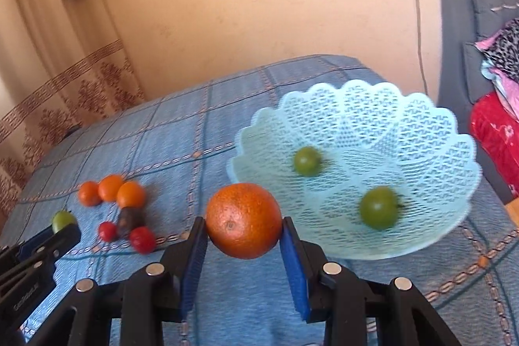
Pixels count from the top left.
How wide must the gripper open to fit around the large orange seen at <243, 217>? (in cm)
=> ~3.6 cm
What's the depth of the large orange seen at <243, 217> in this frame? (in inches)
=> ~4.1 in
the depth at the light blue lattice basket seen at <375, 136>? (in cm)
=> ~23.3 cm
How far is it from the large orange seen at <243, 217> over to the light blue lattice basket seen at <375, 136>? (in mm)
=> ~202 mm
